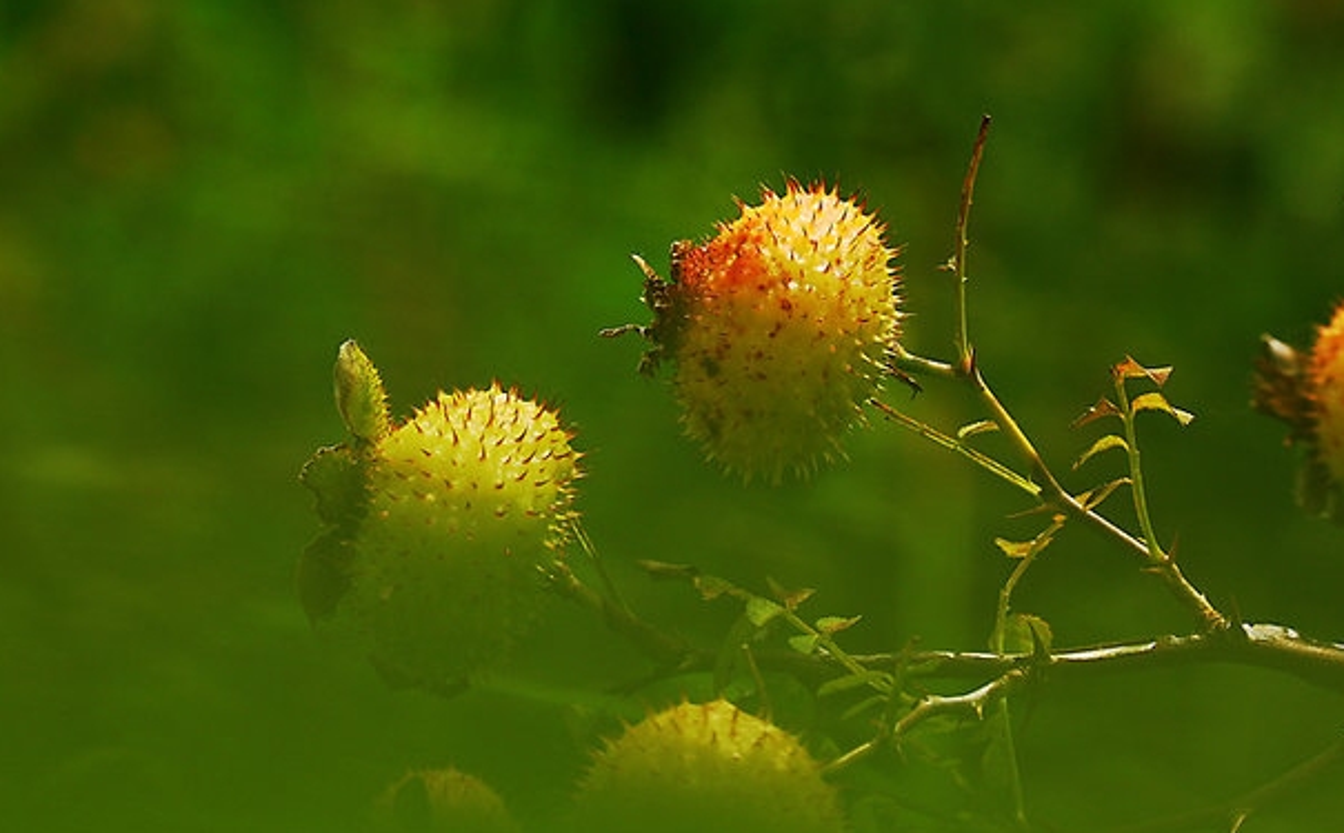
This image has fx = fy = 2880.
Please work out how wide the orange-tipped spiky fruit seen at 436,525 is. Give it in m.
0.032

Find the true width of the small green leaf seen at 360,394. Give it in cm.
0.6

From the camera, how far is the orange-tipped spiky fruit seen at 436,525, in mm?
372

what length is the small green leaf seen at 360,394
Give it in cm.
1.3

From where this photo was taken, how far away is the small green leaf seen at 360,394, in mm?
378

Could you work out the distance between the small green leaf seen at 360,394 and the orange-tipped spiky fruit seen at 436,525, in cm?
2.1

